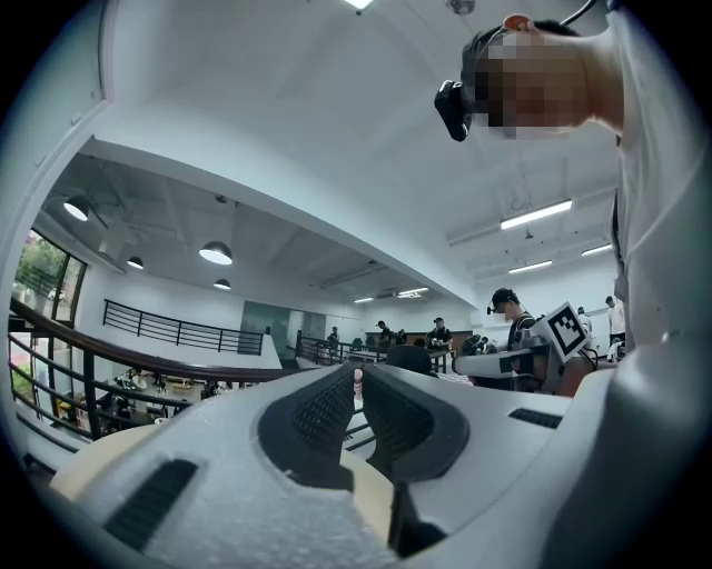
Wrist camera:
The camera's distance to the spot at pixel (359, 333) is greater than its distance to the spot at pixel (333, 160) by 525 cm.
Along the camera's viewing axis, the spot at pixel (434, 316) is 606 cm out.
Between the spot at pixel (333, 168) and the spot at pixel (297, 317), the one that lies farther from the camera is the spot at pixel (297, 317).
Depth comparison of the spot at pixel (292, 295) and the spot at pixel (248, 265): the farther is the spot at pixel (292, 295).
Measured point to point, the spot at pixel (297, 317) and the spot at pixel (292, 295) are 115 cm apart.
